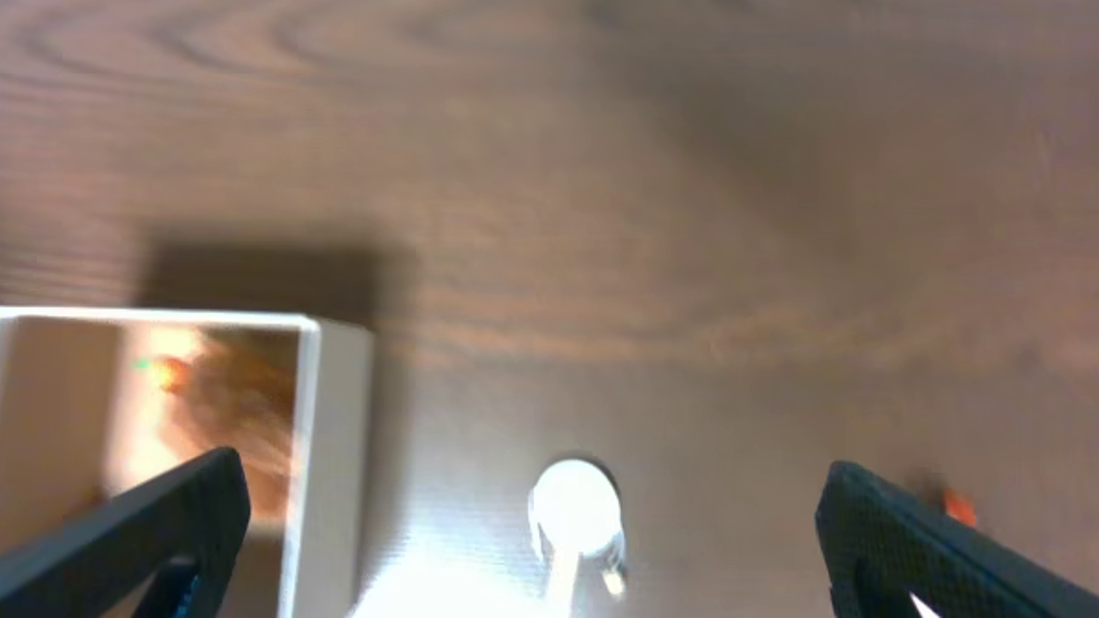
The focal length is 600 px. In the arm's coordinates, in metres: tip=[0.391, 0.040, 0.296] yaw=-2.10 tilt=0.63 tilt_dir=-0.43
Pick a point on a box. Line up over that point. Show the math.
Box: at (48, 407)
Spot straight below the gripper: (563, 428)
Error right in the image: about -0.315 m
Error up in the image: about 0.009 m
Image right, in the arm's axes = (cos(yaw), sin(yaw)) = (cos(-2.10), sin(-2.10)) = (-0.505, -0.863)
Image up, in the arm's axes = (-sin(yaw), cos(yaw)) = (0.863, -0.505)
Move = error right * image right + error up * image up = -0.315 * (-0.505, -0.863) + 0.009 * (0.863, -0.505) = (0.167, 0.267) m
Target = tip + move = (0.391, 0.040) + (0.167, 0.267) = (0.558, 0.307) m
Length of the move = sqrt(0.167^2 + 0.267^2) = 0.315 m
Lined up before moving (within 0.02 m)? 0.315 >= 0.02, so no
